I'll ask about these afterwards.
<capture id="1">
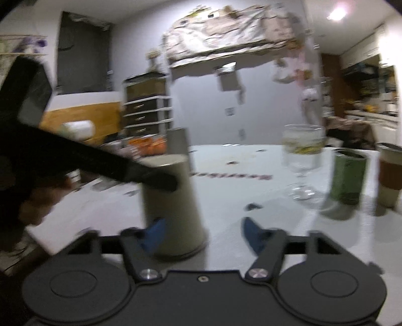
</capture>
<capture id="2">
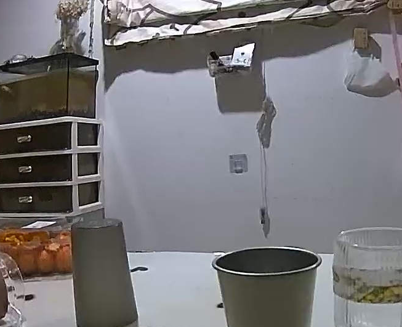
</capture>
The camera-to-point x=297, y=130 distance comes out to 1317 mm.
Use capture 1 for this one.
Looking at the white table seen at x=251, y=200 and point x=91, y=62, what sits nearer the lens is the white table seen at x=251, y=200.
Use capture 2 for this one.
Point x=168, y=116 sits 1435 mm from the camera.
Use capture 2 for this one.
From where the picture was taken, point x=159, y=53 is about 1433 mm away.
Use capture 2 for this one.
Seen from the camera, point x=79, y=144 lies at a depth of 1363 mm.
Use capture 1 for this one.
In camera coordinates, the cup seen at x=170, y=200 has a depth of 167 mm.
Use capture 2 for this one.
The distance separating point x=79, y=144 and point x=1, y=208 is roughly 334 mm.
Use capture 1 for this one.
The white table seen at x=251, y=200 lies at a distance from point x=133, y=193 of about 242 mm.
